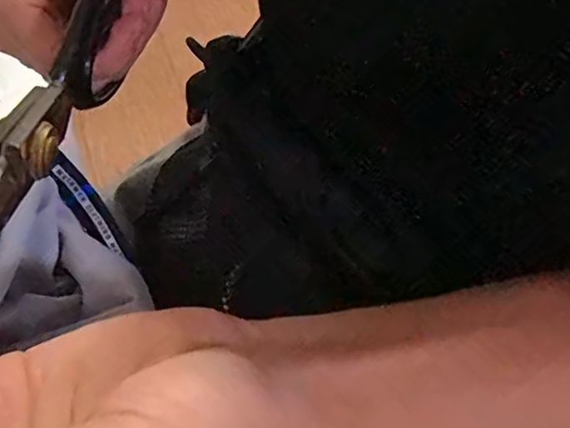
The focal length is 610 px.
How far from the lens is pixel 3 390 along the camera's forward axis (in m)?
0.15

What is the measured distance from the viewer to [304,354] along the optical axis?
18.2 centimetres

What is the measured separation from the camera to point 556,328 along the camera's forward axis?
235 mm

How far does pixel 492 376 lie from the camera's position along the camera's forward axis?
8.53 inches
